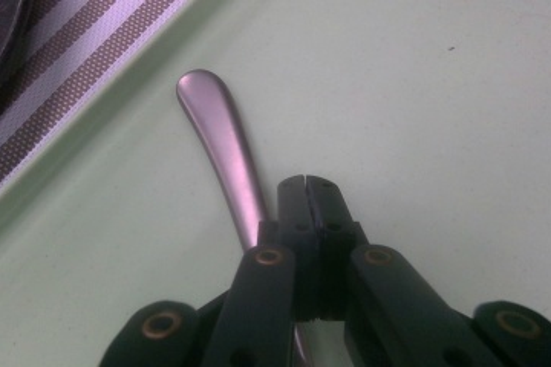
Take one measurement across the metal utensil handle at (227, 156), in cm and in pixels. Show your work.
True span ≈ 1.4 cm
Endpoints: (212, 163), (249, 147)
Apparent span = √((249 − 212)² + (163 − 147)²) = 40 px
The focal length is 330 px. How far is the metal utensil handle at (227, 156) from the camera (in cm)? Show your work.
Distance from the camera = focal length × true span / apparent span = 330 × 1.4 / 40 = 11.5 cm
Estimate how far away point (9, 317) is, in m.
0.109
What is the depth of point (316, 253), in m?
0.077
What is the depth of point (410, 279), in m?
0.064
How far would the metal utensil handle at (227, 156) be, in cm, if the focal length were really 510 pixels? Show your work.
Distance from the camera = focal length × true span / apparent span = 510 × 1.4 / 40 = 17.9 cm
